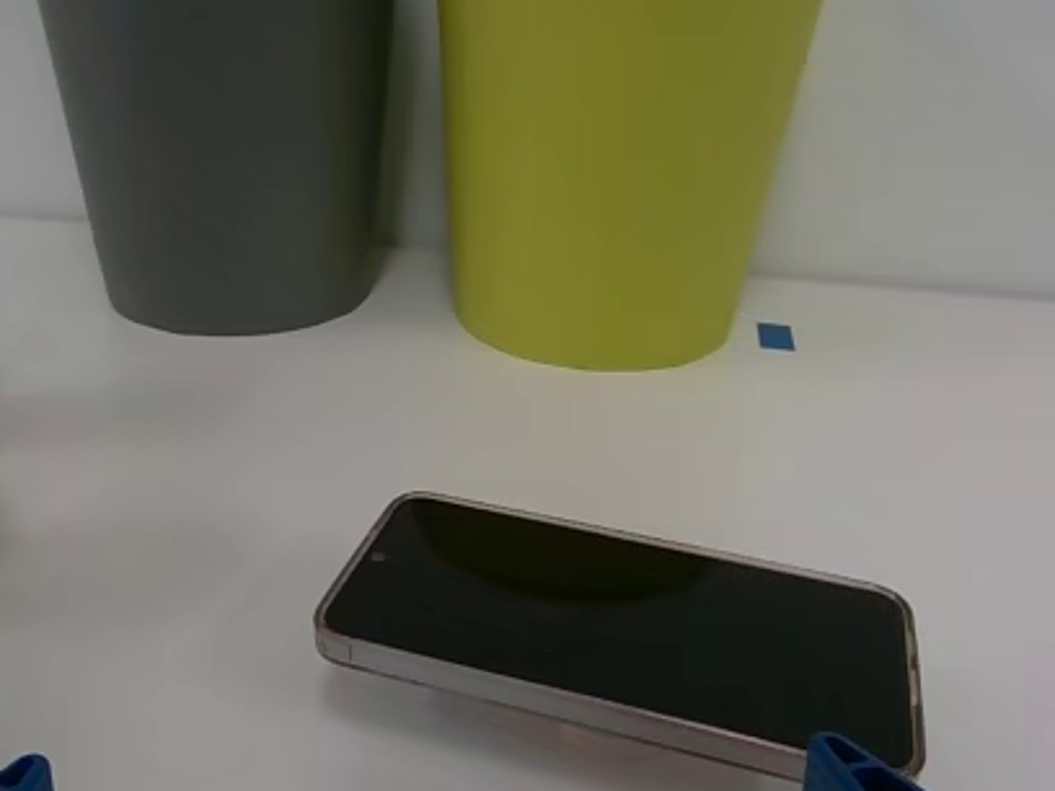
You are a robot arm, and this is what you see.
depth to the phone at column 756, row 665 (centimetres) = 27.3
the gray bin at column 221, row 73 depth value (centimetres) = 47.4
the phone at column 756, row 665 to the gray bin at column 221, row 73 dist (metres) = 0.365
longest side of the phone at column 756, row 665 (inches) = 6.4
